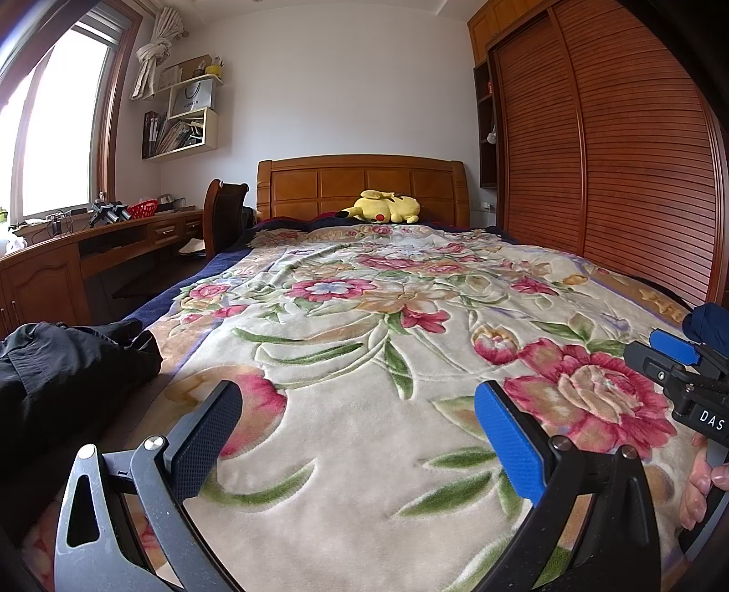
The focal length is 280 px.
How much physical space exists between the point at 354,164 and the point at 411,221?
22.01 inches

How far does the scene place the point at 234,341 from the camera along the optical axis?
0.401 metres

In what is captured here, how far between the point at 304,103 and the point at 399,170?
823 millimetres

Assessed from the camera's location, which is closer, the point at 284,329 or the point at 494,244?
the point at 284,329

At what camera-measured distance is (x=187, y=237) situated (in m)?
1.459

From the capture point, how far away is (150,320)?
0.468 m

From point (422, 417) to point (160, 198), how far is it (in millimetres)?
2148

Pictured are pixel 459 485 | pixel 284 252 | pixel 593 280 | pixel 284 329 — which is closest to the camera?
pixel 459 485

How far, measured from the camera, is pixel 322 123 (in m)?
1.600

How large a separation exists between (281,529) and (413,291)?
1.734 feet

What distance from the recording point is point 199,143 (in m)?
1.397

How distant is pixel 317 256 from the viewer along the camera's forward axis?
1.000m

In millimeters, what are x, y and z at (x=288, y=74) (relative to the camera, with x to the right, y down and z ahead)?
(-475, -1620, 1436)

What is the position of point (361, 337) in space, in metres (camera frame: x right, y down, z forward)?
(0.007, 0.046, 0.410)

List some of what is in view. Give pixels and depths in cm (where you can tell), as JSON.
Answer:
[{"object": "dark blue garment", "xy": [711, 323]}, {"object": "desk", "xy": [91, 246]}, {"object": "crumpled black garment", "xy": [64, 372]}, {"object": "slatted wardrobe", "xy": [615, 159]}, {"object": "wooden headboard", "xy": [361, 181], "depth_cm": 168.1}, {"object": "yellow plush toy", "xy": [383, 206], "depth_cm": 153.3}]

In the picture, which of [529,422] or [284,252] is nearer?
[529,422]

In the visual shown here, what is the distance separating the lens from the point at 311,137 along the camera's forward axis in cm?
163.1

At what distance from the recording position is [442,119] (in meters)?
1.623
